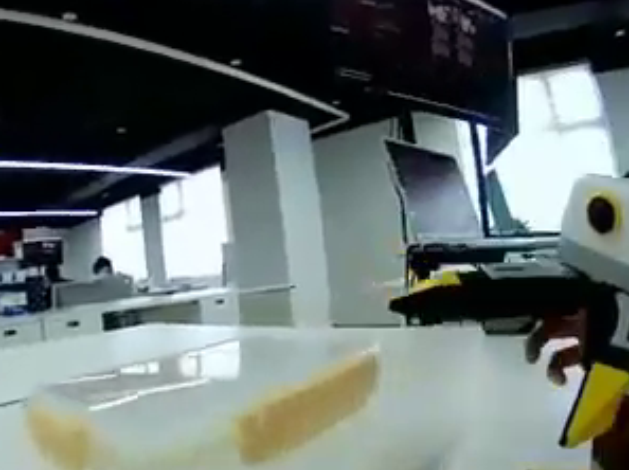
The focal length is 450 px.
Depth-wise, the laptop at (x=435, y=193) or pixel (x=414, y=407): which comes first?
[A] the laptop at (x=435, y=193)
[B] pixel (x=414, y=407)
B
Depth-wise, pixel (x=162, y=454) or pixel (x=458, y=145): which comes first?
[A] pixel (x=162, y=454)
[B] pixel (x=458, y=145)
A
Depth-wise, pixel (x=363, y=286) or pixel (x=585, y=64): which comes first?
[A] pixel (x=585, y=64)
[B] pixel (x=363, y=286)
A
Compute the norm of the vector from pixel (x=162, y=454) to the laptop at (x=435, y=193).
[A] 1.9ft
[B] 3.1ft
B
